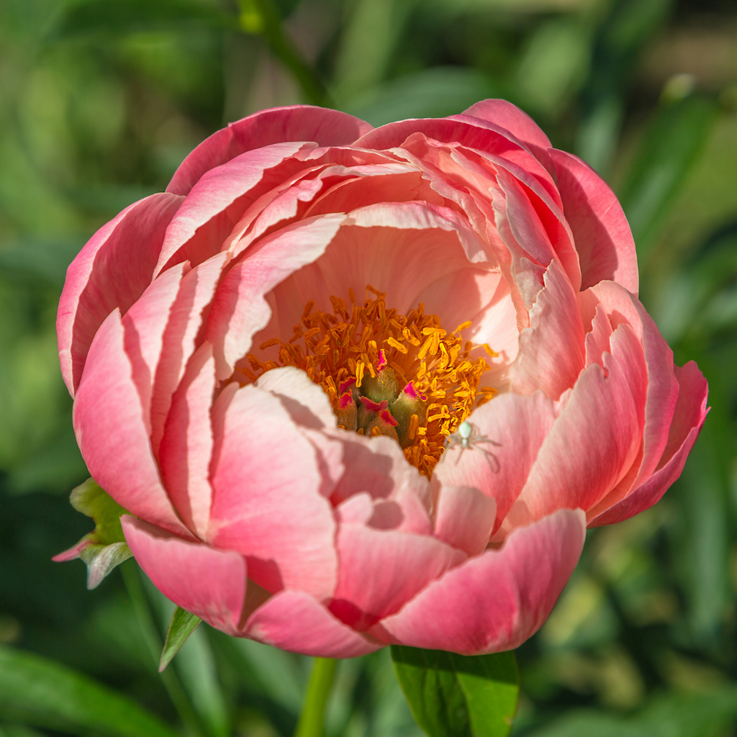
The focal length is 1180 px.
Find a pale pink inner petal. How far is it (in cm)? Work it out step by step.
Location: (266, 492)
Endpoints: (237, 391), (301, 589)
Size in the image = √((301 − 237)² + (589 − 391)²) = 208 px
Real size ≈ 3.6 cm
Distance = focal length × real size ÷ size in the image = 1180 × 3.6 ÷ 208 = 20.4 cm
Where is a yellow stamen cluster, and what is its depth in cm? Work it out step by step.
Location: (402, 355)
Endpoints: (270, 340), (491, 397)
Size in the image = √((491 − 270)² + (397 − 340)²) = 228 px
Real size ≈ 5.1 cm
Distance = focal length × real size ÷ size in the image = 1180 × 5.1 ÷ 228 = 26.4 cm
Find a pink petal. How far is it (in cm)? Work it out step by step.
Location: (118, 431)
Endpoints: (100, 327), (145, 517)
Size in the image = √((145 − 100)² + (517 − 327)²) = 195 px
Real size ≈ 3.4 cm
Distance = focal length × real size ÷ size in the image = 1180 × 3.4 ÷ 195 = 20.6 cm
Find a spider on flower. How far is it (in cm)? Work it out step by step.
Location: (471, 442)
Endpoints: (451, 432), (498, 460)
Size in the image = √((498 − 451)² + (460 − 432)²) = 55 px
Real size ≈ 1.0 cm
Distance = focal length × real size ÷ size in the image = 1180 × 1.0 ÷ 55 = 21.5 cm
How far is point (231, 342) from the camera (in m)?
0.23
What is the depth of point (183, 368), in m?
0.21
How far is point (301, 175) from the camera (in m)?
0.23
